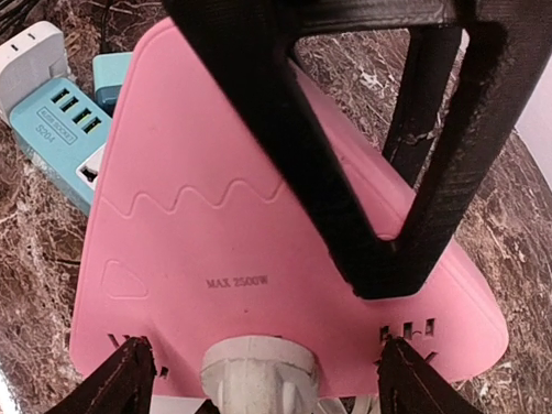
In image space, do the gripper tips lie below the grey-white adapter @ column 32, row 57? Yes.
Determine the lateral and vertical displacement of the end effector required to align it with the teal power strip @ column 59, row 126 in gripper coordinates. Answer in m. 0.124 metres left, then 0.023 metres up.
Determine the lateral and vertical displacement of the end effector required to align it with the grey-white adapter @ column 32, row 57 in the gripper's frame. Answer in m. 0.137 metres left, then 0.066 metres up.
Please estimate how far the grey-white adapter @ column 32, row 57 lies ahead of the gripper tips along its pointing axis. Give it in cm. 13.2 centimetres.
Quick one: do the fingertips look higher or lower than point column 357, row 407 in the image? Higher.
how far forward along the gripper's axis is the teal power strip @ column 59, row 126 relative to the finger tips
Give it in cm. 13.0 centimetres.
